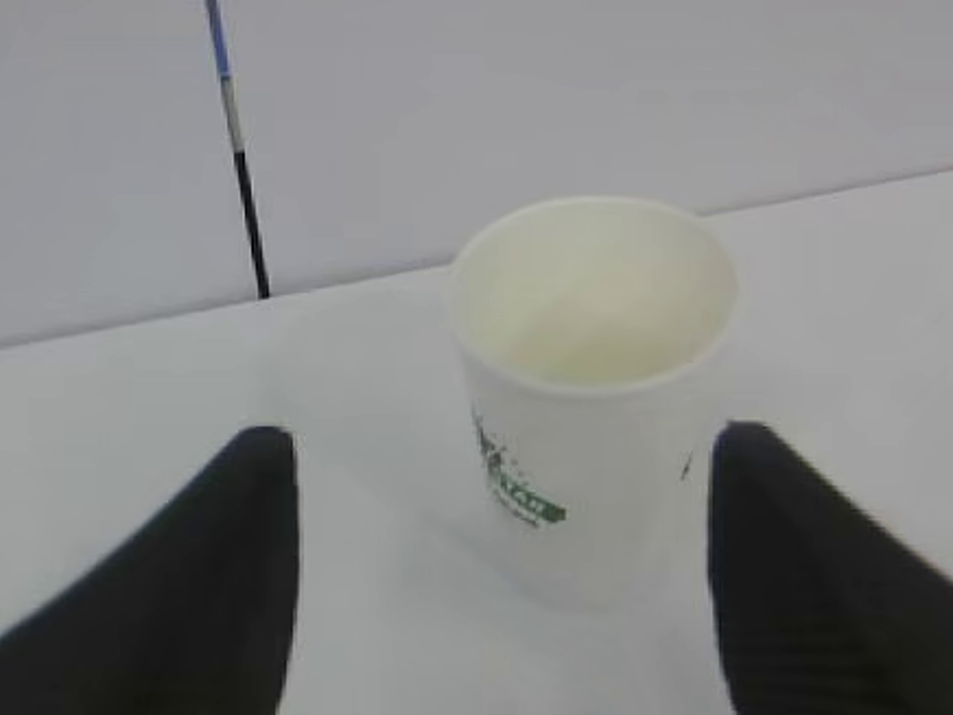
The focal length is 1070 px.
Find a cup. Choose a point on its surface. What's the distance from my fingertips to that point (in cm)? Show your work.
Where the fingertips would meet: pixel (504, 506), depth ≈ 12.0 cm
Cup: pixel (593, 302), depth ≈ 35.9 cm
Forward = object depth − fingertip depth = 35.9 − 12.0 = 23.9 cm
Right of the fingertips ≈ 3.4 cm
Down from the fingertips ≈ -0.5 cm
Distance = √(forward² + right² + down²) = √(23.9² + 3.4² + (-0.5)²) = 24.1 cm
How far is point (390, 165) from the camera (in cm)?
46.9
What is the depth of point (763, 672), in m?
0.100
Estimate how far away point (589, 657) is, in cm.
34.3
